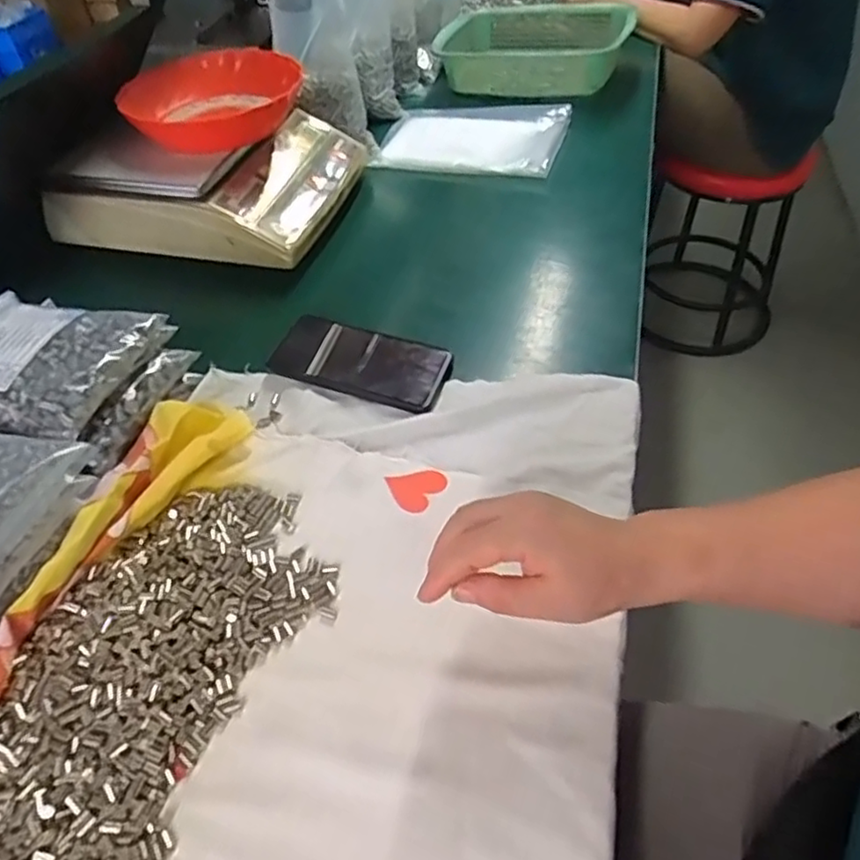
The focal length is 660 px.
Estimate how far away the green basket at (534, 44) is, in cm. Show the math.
Edge pixels: (432, 43), (628, 38)
Physical size ≈ 32.0 cm
Size in the image = √((628 - 432)² + (43 - 38)²) = 196 px
Depth = focal length × physical size / size in the image = 660 × 32.0 / 196 = 107.8 cm
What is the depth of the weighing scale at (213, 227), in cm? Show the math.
Edge pixels: (57, 242), (363, 147)
Physical size ≈ 40.4 cm
Size in the image = √((363 - 57)² + (242 - 147)²) = 320 px
Depth = focal length × physical size / size in the image = 660 × 40.4 / 320 = 83.3 cm
